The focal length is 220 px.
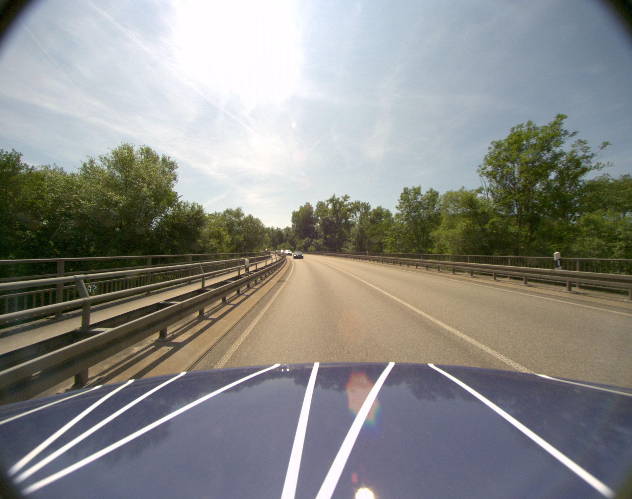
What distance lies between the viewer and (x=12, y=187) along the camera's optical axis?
14810mm

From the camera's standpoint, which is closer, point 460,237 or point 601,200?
point 460,237

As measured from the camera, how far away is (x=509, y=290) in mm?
7851

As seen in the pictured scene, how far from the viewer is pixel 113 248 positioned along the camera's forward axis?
17.7 m

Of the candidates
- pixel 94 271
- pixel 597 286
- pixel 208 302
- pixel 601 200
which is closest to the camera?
pixel 208 302

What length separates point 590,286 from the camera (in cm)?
589

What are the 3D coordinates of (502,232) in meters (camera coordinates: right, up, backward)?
(12.70, 1.34, -15.20)

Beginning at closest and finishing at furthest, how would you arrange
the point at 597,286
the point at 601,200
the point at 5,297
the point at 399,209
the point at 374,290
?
the point at 597,286, the point at 374,290, the point at 5,297, the point at 399,209, the point at 601,200

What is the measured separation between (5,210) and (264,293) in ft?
62.4

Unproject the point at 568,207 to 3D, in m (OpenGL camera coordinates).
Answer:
(14.61, 2.56, -12.89)

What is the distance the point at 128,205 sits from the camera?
16.6 meters

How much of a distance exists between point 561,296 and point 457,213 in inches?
574

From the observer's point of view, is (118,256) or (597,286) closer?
(597,286)

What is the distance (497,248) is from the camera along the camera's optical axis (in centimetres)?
1635

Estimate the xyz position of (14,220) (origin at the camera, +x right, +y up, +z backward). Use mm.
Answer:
(-20879, 2173, -15325)

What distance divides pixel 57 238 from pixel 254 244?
38721 millimetres

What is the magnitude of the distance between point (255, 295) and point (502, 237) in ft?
57.4

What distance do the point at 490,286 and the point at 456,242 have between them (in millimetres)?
9815

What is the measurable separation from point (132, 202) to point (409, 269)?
21.4 m

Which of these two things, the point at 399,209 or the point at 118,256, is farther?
the point at 399,209

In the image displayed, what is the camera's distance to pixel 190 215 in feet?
67.9

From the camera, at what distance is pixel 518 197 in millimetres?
13686

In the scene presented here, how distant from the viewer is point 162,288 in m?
7.73
